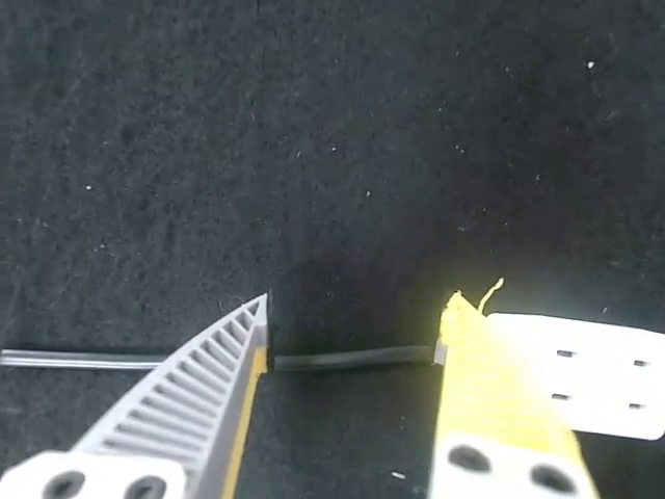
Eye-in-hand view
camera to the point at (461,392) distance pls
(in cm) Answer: The point at (461,392) sits about 10 centimetres away.
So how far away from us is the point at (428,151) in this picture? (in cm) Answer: Looks like 15 centimetres.
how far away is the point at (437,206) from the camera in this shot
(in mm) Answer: I'd say 152 millimetres.
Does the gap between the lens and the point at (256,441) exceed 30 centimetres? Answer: No.
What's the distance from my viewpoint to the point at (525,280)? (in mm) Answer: Estimated at 152 millimetres.
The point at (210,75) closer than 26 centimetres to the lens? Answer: Yes.
